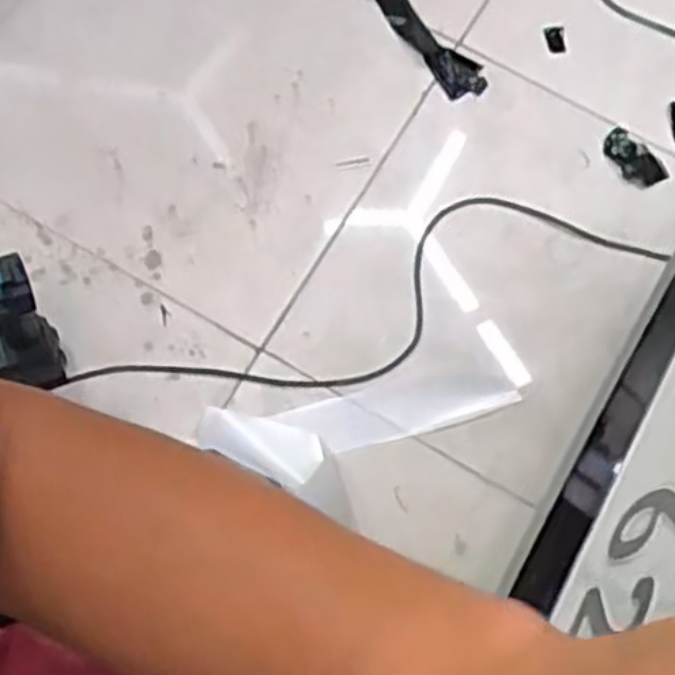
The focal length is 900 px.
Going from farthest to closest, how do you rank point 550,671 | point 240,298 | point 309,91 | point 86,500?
point 309,91
point 240,298
point 86,500
point 550,671

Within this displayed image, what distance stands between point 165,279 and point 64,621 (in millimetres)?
939

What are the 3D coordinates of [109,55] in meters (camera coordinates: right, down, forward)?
(-0.415, -0.514, 1.621)

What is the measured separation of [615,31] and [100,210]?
0.839 metres

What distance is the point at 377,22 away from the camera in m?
1.493

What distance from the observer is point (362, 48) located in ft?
4.818

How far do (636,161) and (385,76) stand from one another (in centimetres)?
39.8

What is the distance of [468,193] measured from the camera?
1300 millimetres

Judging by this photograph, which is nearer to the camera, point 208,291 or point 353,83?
point 208,291

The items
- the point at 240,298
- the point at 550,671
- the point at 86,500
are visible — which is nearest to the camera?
the point at 550,671

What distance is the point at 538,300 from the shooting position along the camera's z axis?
4.131 ft

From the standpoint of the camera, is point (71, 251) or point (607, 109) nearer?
point (71, 251)

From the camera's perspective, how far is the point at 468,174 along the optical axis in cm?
130.1

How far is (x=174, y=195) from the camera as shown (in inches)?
51.14

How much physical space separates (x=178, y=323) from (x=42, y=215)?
0.882ft

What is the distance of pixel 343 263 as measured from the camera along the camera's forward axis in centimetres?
123.7

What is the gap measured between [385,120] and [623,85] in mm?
397

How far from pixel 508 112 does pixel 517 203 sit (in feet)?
0.491

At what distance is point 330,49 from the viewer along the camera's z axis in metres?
1.464

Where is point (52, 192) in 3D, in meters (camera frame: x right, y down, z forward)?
(-0.410, -0.209, 1.280)

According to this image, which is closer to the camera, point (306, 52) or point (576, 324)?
point (576, 324)

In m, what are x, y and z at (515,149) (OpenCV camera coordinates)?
(0.259, -0.275, 1.321)

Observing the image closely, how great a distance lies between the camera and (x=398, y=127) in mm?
1325
